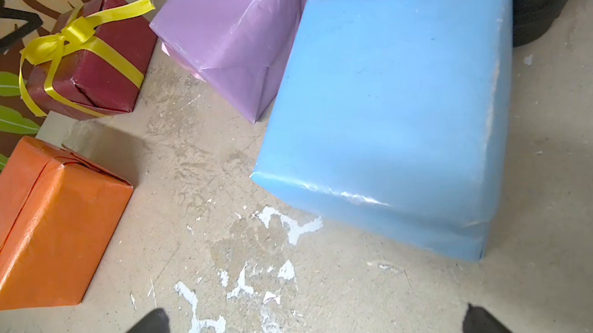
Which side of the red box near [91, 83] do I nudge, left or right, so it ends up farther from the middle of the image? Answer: right
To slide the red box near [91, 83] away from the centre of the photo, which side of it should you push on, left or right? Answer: right
